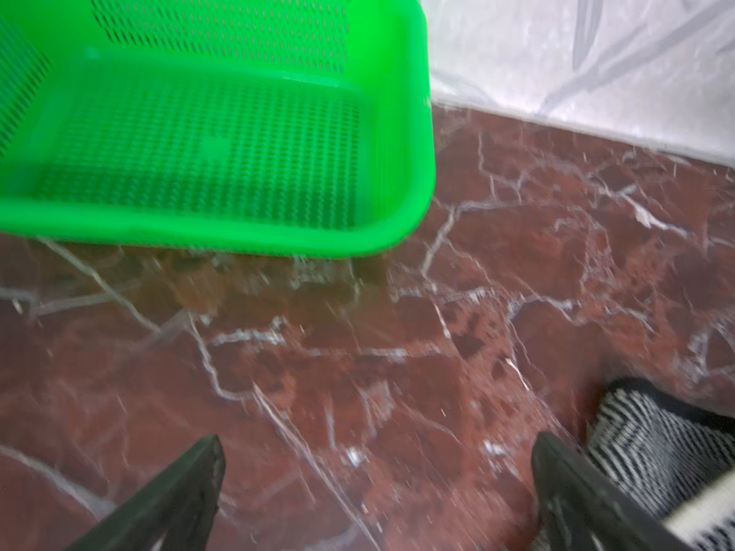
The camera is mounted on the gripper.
does the gripper need to shift right to line up with the green basket at 180,123
No.
Does the TCP fall short of the green basket at 180,123 after 48 centimetres along its heading?
No.
In camera terms, does the TCP go up or down to point at the green basket at 180,123?
Up.
